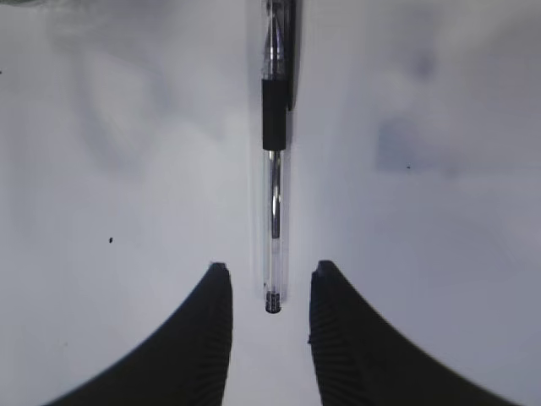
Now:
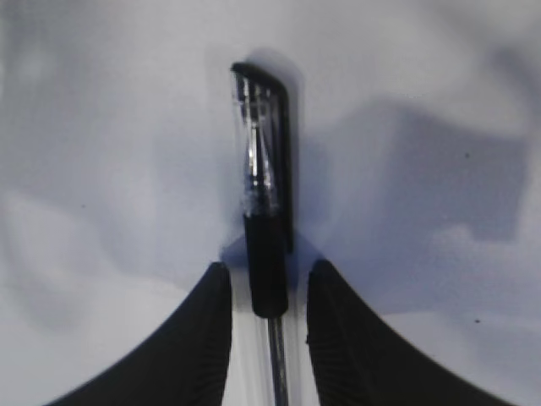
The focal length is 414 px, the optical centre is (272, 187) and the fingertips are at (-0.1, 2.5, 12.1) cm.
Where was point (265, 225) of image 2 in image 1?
[275, 83]
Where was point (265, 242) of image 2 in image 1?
[274, 95]
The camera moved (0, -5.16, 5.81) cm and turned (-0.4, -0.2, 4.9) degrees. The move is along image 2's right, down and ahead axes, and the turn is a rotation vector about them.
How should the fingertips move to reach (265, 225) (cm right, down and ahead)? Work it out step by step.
Match in image 1: (275, 83)
Lens distortion: small
With the camera's turn undone = (275, 83) rotated by (0.4, 0.2, -4.9) degrees = (267, 80)
Shift in y = 80 - 225 = -145 px
Pixels from centre = 80 - 187 = -107 px
Depth = (focal length · move down - pixels from centre · move ahead) / shift = (414 · (-5.16) - (-107) · 5.81) / (-145) = (-2136.24 - (-621.67)) / (-145) = -1514.57 / (-145) = 10.4 cm
Right of the camera = (x - centre x) · depth / focal length = (265 - 272) · 10.4 / 414 = -0.2 cm
Down from the camera = (y - centre y) · depth / focal length = (225 - 187) · 10.4 / 414 = 1.0 cm
From the fingertips = (right, down, depth) - fingertips = (-0.2, 1.0, 10.4) - (-0.1, 2.5, 12.1) = (-0.1, -1.5, -1.7) cm
Between the fingers? no
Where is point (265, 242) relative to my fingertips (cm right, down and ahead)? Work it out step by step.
Match in image 1: (274, 95)
Lens distortion: small
With the camera's turn undone = (274, 95) rotated by (0.4, 0.2, -4.9) degrees = (267, 92)
Shift in y = 92 - 242 = -150 px
Pixels from centre = 92 - 187 = -95 px
Depth = (focal length · move down - pixels from centre · move ahead) / shift = (414 · (-5.16) - (-95) · 5.81) / (-150) = (-2136.24 - (-551.95)) / (-150) = -1584.29 / (-150) = 10.6 cm
Right of the camera = (x - centre x) · depth / focal length = (265 - 272) · 10.6 / 414 = -0.2 cm
Down from the camera = (y - centre y) · depth / focal length = (242 - 187) · 10.6 / 414 = 1.4 cm
From the fingertips = (right, down, depth) - fingertips = (-0.2, 1.4, 10.6) - (-0.1, 2.5, 12.1) = (-0.1, -1.1, -1.5) cm
Between the fingers? maybe
